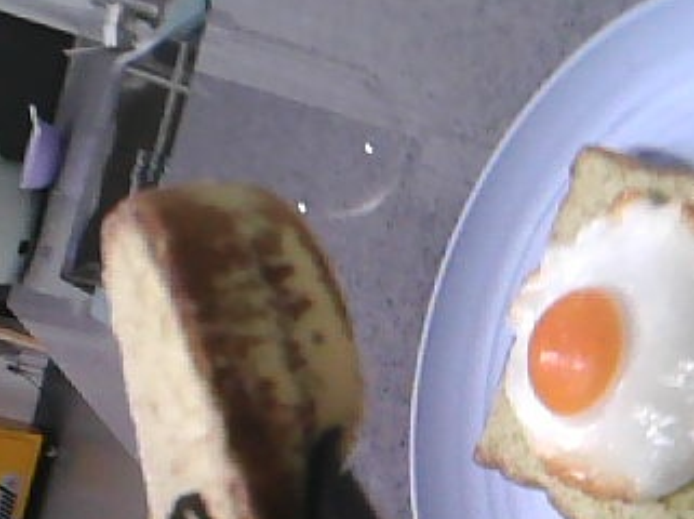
the depth at point (621, 78)? No need to be exact. Answer: Somewhere near 0.35 meters.
depth check: point (329, 171) vs point (394, 375), which is farther Answer: It would be point (329, 171).
Which is the more faraway one, point (5, 72) or point (163, 31)? Answer: That's point (5, 72).
Tell me the distance from the viewpoint to point (137, 31). No need to be exact. Answer: Roughly 1.28 meters from the viewpoint.
Point (349, 124) — depth? No need to be exact. Answer: Looks like 0.62 meters.
Using depth, how far is point (349, 124) from point (163, 31)? No need to be exact. Answer: It comes to 0.68 meters.
